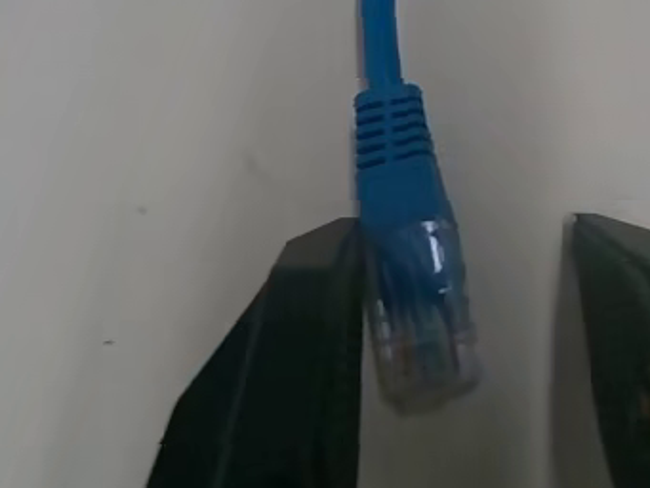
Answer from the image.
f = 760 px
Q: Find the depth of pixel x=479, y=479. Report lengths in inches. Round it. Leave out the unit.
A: 4
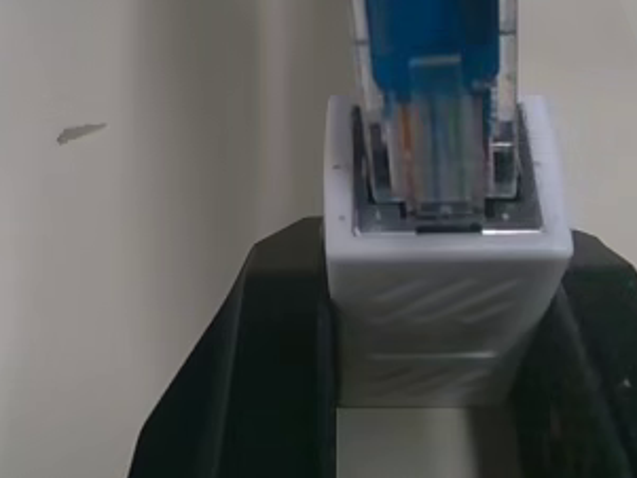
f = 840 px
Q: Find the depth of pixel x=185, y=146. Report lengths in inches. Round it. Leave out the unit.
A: 5
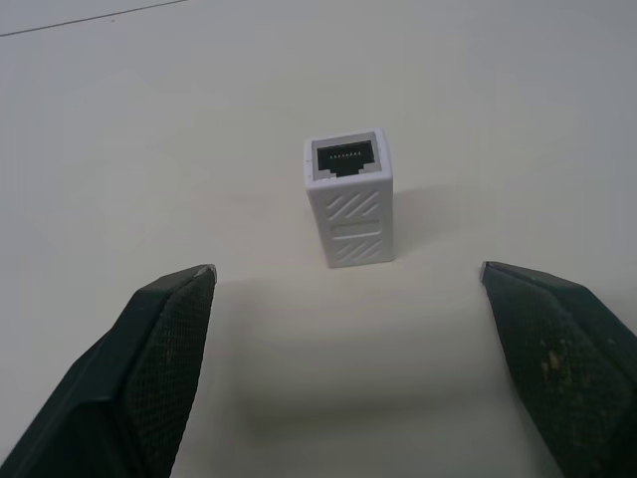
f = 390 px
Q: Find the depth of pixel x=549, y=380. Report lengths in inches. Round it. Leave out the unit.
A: 3
